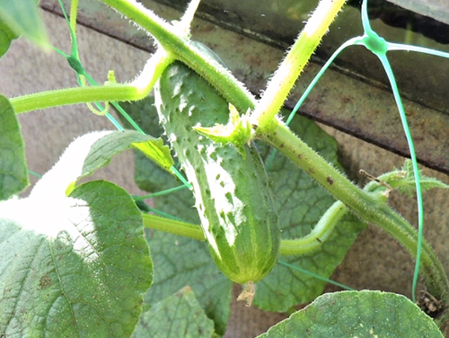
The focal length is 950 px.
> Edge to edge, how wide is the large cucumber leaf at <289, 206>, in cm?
Something like 13.3cm.
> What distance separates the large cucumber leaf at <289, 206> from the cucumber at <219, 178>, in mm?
approx 141mm
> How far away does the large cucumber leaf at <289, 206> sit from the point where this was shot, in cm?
56.2cm from the camera.
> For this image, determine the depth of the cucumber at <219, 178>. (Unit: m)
Roughly 0.428m from the viewpoint.
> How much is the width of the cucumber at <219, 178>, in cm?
Just about 3.4cm.
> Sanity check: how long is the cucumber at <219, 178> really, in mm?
105mm or so.
